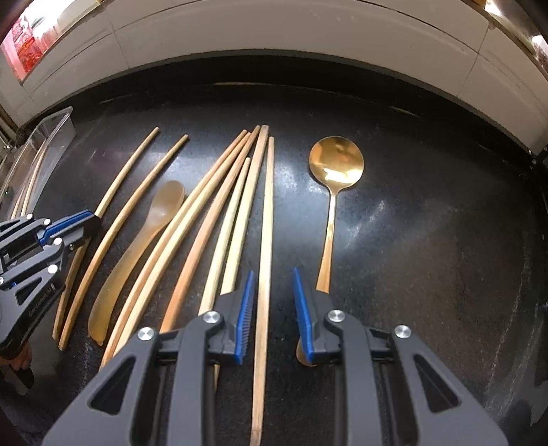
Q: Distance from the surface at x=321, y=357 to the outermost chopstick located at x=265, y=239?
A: 3.4 inches.
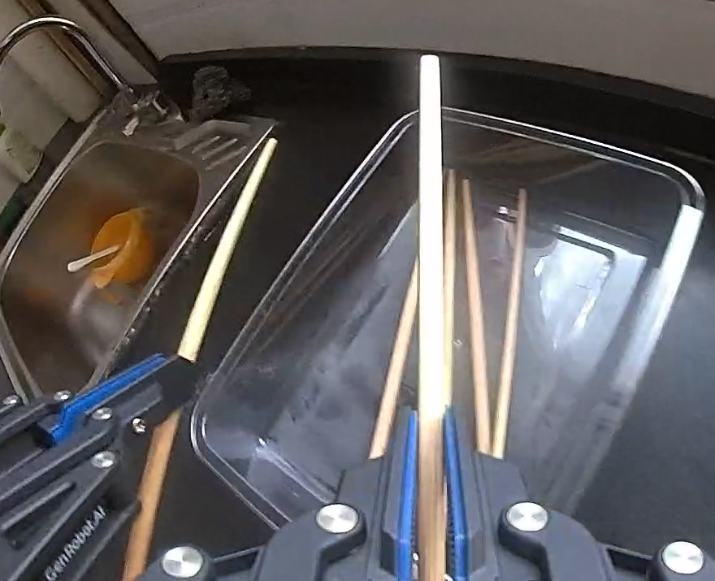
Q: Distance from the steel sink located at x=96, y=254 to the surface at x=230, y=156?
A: 15.4 inches.
